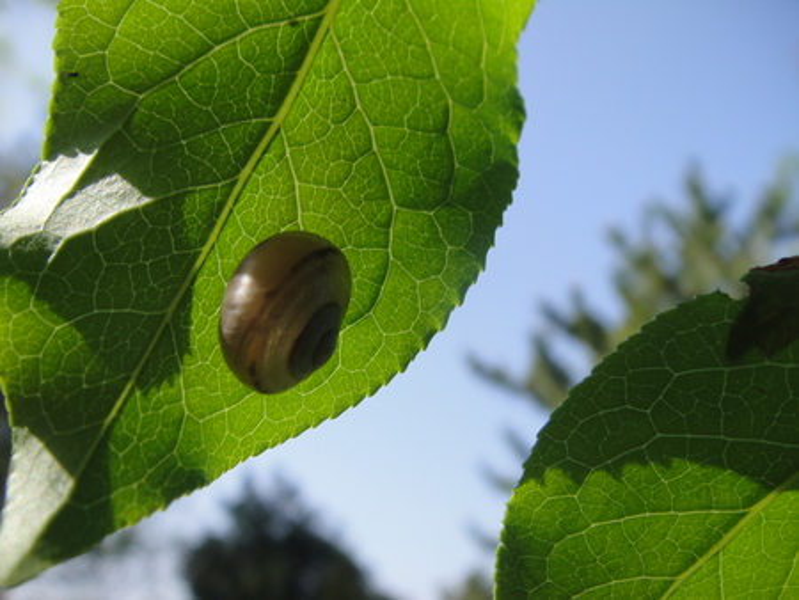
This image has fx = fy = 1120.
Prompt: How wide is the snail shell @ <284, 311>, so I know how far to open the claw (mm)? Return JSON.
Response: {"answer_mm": 14}

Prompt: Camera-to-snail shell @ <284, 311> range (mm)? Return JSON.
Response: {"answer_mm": 102}

